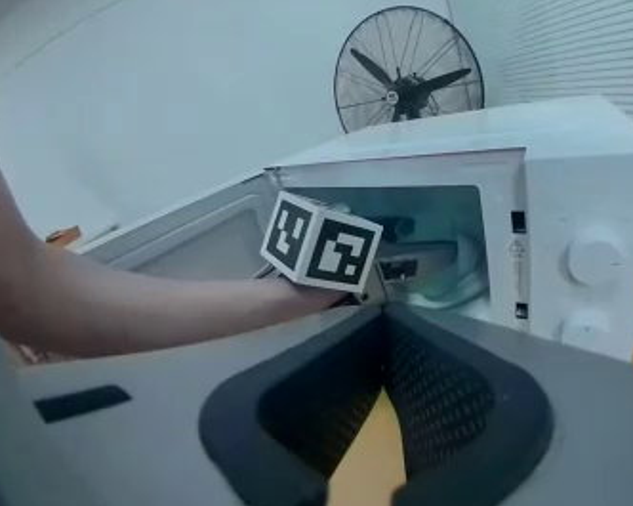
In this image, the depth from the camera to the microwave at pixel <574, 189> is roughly 13.7 centimetres.
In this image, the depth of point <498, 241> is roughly 23.0 centimetres.
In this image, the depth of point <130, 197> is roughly 180.0 centimetres.
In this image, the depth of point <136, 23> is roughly 130.0 centimetres.
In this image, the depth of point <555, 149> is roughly 14.2 centimetres.
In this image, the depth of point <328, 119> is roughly 147.7 centimetres.
